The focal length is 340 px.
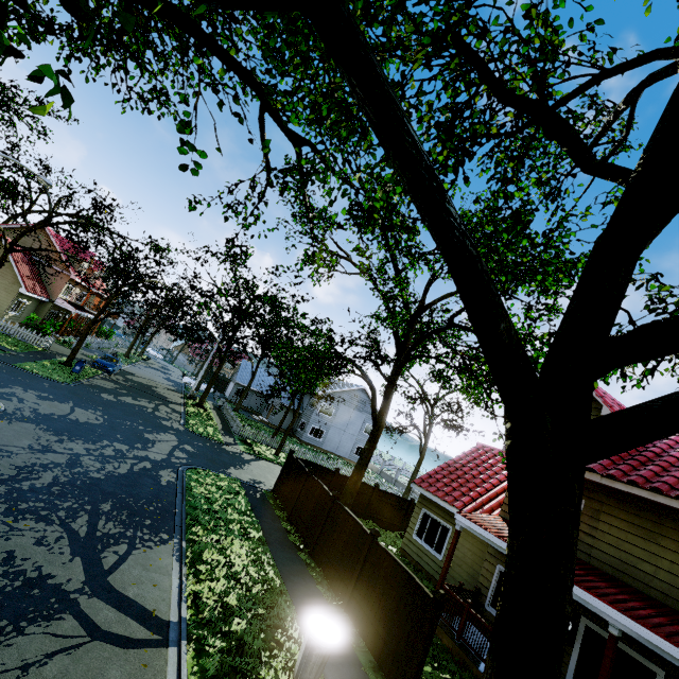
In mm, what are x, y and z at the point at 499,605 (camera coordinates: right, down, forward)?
(1451, 2416, 3086)

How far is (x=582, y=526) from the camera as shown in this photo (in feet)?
32.8

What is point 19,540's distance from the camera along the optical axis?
6.89 meters

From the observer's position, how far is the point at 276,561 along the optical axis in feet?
34.7

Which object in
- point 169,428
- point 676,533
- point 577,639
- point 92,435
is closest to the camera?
point 676,533

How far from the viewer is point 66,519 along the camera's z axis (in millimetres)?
8188

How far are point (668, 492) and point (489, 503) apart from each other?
639 centimetres

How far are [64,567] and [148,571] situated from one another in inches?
65.5

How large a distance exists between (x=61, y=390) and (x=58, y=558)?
14.8 m

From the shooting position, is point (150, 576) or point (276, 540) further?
point (276, 540)

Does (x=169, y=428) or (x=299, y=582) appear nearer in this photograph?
(x=299, y=582)

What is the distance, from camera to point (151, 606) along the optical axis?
22.3 ft

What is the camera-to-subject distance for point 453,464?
691 inches

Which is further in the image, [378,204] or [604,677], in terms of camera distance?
[604,677]

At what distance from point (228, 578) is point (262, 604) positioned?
3.94 ft

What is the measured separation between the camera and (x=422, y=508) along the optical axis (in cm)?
1631

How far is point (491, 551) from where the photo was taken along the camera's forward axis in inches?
466

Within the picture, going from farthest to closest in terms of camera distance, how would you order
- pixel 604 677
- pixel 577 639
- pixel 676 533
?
pixel 577 639, pixel 676 533, pixel 604 677

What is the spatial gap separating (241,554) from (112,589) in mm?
3768

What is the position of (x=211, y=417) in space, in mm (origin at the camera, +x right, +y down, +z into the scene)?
(-11762, 7174, 31234)

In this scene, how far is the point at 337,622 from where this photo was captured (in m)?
8.88

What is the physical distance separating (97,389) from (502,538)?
2415cm

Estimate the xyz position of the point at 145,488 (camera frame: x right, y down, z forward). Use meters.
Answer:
(-6.65, 5.12, 11.66)
